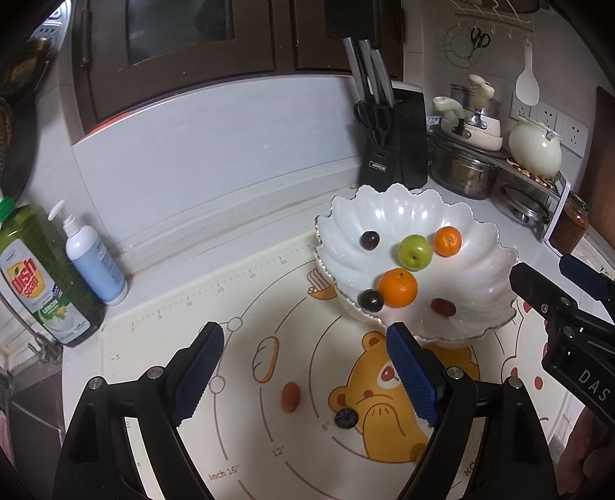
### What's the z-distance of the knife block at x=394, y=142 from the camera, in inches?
The z-distance from the camera to the knife block at x=394, y=142 is 15 inches.

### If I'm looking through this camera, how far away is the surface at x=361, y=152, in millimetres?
Looking through the camera, the surface at x=361, y=152 is about 497 millimetres away.

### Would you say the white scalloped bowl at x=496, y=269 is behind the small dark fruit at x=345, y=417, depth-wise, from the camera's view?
yes

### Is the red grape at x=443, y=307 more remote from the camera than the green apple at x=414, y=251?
no

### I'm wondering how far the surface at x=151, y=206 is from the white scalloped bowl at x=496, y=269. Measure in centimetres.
In the real scene, the white scalloped bowl at x=496, y=269 and the surface at x=151, y=206 are separated by 53 centimetres, point to point.

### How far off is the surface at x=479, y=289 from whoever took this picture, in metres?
In camera coordinates, the surface at x=479, y=289 has a depth of 0.26 metres.

